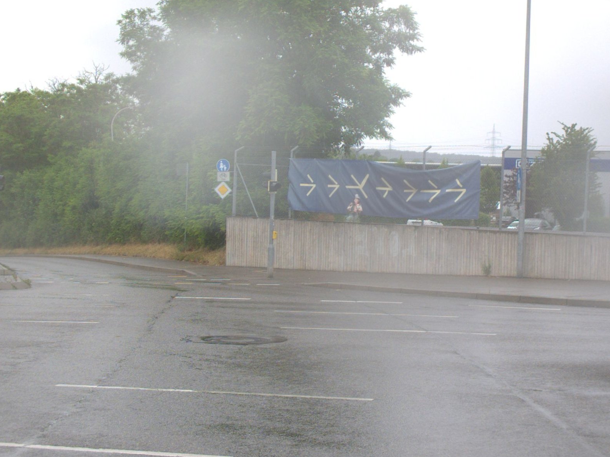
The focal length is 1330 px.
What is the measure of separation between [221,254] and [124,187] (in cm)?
2304

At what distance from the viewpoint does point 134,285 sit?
29.9 meters

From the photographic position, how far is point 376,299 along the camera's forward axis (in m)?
25.3

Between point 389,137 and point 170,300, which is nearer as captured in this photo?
point 170,300

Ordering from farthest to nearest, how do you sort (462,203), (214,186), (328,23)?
1. (214,186)
2. (328,23)
3. (462,203)

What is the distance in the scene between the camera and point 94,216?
240ft

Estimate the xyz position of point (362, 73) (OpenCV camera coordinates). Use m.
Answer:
(1.76, -4.73, 40.72)

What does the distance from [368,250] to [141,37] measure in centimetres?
1915

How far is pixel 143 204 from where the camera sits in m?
63.4

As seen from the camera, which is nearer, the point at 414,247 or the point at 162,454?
the point at 162,454

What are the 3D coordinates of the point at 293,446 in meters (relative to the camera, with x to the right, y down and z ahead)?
(-0.08, 1.48, 9.05)

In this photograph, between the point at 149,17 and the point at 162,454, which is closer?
the point at 162,454

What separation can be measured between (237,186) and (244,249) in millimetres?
2096

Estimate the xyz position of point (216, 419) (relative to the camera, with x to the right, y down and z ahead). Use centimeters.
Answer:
(-68, 146, 1020)

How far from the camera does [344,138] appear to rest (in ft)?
143

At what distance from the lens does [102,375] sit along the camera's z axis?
1304cm

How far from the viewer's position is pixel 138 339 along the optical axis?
16621mm

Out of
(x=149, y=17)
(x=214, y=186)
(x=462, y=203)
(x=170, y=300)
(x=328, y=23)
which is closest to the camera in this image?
(x=170, y=300)

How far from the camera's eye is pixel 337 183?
1473 inches

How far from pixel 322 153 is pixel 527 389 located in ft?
102

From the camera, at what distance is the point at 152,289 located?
2806cm

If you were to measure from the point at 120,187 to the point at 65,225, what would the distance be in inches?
503

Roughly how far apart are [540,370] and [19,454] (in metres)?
6.55
